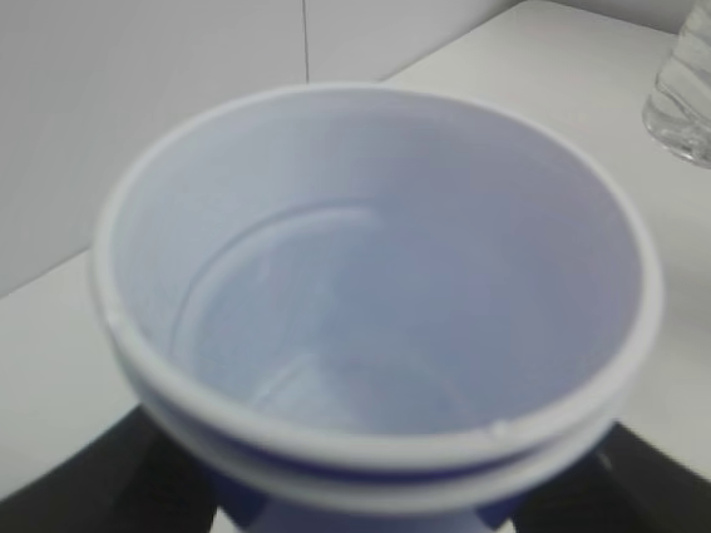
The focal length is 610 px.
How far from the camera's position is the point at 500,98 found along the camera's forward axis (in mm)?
557

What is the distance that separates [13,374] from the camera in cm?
32.3

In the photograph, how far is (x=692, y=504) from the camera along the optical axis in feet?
0.233

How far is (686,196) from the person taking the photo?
45.2cm

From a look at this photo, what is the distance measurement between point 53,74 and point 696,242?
1.328 ft

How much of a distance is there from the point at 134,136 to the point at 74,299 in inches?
4.10

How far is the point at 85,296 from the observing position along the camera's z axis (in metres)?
0.364

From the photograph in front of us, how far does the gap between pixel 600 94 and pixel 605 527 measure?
0.559m

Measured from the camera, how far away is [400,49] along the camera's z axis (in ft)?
1.868

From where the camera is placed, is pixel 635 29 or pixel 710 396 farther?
pixel 635 29

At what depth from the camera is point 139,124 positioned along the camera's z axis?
0.377m

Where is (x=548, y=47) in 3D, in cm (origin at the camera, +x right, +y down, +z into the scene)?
(20.3, -23.1, 64.3)

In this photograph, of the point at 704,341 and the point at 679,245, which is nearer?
the point at 704,341

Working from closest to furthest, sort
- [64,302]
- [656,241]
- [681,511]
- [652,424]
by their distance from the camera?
[681,511] < [652,424] < [64,302] < [656,241]

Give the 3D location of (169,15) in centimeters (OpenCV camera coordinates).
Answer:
(-10.9, -14.8, 35.7)

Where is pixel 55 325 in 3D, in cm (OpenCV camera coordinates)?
(-16.7, 3.3, 34.7)

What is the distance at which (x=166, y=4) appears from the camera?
1.154 feet

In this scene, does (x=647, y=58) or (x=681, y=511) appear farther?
(x=647, y=58)

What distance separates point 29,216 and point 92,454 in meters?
0.310

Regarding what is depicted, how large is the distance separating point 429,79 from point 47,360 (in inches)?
16.23

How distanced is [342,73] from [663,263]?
28.7 cm

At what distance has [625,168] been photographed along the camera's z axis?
0.478 metres

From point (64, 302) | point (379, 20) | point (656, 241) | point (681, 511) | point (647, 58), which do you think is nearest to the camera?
point (681, 511)
